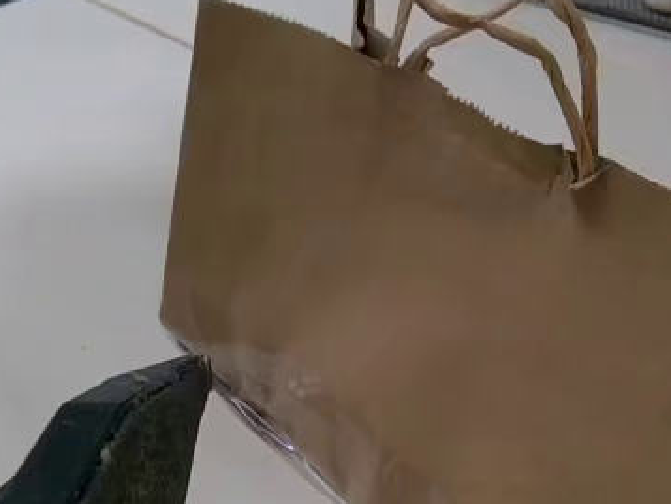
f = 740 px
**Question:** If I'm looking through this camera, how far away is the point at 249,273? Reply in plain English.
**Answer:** About 269 mm from the camera.

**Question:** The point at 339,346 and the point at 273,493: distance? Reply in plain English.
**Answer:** 61 mm or so.

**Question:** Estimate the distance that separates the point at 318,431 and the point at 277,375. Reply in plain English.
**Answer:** Roughly 26 mm.

